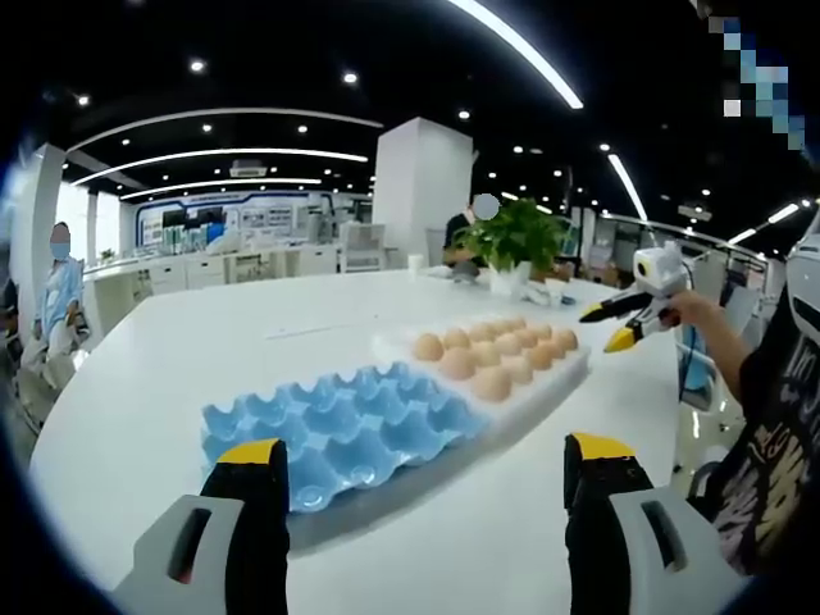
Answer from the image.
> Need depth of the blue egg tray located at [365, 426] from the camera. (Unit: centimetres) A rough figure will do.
Around 20 centimetres.
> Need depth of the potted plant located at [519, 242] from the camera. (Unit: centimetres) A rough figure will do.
Around 75 centimetres.
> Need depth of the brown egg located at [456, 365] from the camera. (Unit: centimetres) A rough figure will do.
Around 30 centimetres.
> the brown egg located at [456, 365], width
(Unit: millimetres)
Around 39 millimetres.
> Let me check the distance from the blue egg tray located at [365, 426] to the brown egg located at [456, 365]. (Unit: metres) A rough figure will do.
Around 0.14 metres.
